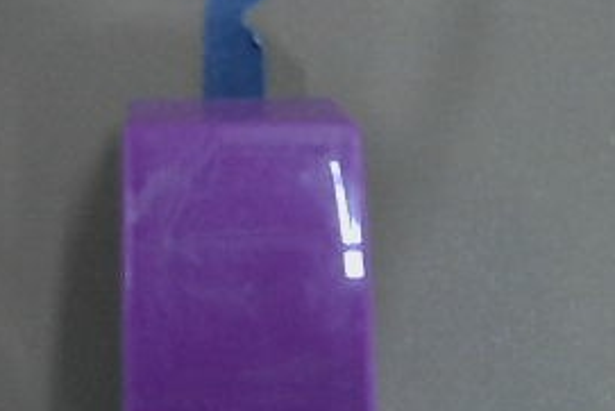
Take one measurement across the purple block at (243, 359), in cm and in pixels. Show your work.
Actual size: about 3.1 cm
Opposite edges: (126, 360), (371, 358)
Size in the image = sqrt((371 - 126)^2 + (360 - 358)^2) = 245 px
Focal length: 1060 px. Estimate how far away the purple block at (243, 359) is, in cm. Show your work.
Distance = focal length * actual size / size in the image = 1060 * 3.1 / 245 = 13.4 cm
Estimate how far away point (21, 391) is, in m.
0.171
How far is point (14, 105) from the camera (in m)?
0.166
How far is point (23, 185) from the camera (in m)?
0.167
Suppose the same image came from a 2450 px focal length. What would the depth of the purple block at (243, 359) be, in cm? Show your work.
Distance = focal length * actual size / size in the image = 2450 * 3.1 / 245 = 31.0 cm
